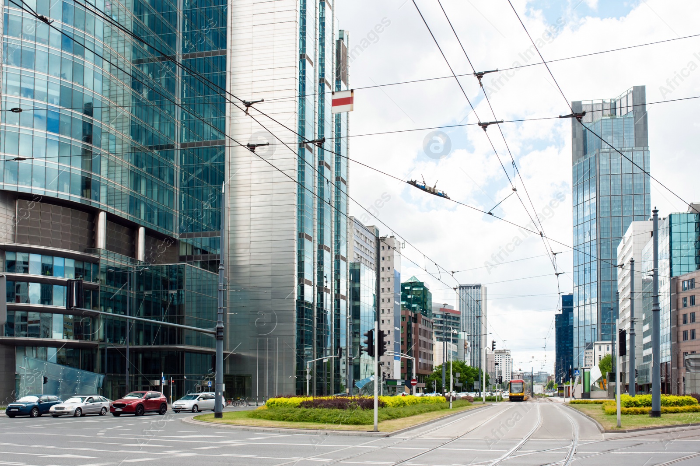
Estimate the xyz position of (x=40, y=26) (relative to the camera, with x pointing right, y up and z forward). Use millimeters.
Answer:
(-26911, 17890, 59406)

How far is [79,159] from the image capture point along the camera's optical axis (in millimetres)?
62219

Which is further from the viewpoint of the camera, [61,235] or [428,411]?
[61,235]

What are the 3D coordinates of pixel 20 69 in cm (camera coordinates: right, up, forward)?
(-2769, 1374, 5747)

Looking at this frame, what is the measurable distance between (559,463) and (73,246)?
55.8m

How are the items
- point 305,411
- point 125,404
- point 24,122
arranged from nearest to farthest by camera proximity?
point 305,411 < point 125,404 < point 24,122

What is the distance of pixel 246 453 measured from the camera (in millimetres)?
17781

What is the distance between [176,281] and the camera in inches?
2869

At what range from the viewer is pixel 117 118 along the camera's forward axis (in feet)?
224

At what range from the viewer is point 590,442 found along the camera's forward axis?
71.2ft

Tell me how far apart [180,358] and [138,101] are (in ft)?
89.9

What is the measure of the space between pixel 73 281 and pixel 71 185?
39121mm

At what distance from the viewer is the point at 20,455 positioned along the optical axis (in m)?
16.6

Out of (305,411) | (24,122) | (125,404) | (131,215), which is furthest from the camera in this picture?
(131,215)

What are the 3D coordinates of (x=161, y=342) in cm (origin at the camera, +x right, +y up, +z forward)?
(-1931, -1123, 7000)

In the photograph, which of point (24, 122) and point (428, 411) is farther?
point (24, 122)

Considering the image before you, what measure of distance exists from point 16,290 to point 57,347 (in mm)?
6280

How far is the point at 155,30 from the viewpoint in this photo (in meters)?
77.9

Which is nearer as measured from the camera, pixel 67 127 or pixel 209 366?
pixel 67 127

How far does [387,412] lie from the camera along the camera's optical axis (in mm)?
32844

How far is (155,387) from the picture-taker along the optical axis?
69.3 metres

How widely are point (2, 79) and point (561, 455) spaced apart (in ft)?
182

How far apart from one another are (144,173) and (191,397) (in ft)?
107
